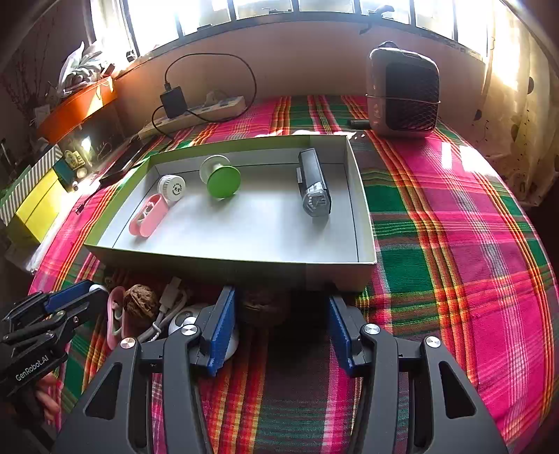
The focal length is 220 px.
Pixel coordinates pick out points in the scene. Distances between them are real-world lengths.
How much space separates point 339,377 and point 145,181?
282 millimetres

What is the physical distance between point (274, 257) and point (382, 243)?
82mm

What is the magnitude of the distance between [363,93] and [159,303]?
0.55m

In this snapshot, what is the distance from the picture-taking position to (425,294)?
4.63 inches

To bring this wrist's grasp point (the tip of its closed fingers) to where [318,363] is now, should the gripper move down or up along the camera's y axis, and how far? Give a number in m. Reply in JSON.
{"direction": "down", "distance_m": 0.037}

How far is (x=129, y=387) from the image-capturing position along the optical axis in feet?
0.14

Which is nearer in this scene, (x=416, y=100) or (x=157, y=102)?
(x=416, y=100)

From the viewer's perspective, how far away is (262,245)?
162 millimetres

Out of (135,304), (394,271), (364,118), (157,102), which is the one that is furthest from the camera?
(157,102)

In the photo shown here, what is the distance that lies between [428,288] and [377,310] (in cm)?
4.4

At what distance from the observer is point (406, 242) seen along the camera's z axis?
146mm

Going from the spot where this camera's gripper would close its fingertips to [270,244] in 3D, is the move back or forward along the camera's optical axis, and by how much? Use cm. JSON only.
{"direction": "forward", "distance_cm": 3.2}

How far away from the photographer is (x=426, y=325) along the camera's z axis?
10.4 centimetres

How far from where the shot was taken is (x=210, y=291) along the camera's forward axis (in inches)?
5.60

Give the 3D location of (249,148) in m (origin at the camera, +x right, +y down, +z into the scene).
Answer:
(-0.031, -0.092, 0.215)

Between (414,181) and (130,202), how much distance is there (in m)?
0.32

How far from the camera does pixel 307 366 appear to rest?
0.342 feet

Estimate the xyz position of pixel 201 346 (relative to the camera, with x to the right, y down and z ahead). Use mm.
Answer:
(-30, 44, 72)

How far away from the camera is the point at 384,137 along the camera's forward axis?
0.26 metres

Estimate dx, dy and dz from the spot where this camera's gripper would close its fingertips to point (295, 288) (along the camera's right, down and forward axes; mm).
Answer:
(10, -2, 2)

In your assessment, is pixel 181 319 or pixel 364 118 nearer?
pixel 181 319

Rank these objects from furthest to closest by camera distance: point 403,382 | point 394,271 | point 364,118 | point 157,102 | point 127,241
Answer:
point 157,102, point 364,118, point 127,241, point 394,271, point 403,382

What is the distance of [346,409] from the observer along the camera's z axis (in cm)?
8.4

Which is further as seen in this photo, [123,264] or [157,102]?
[157,102]

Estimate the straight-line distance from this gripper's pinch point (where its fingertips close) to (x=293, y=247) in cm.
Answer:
4.0

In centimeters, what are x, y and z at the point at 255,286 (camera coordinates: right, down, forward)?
(-1.2, 3.0, 11.8)

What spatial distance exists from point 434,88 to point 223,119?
371 millimetres
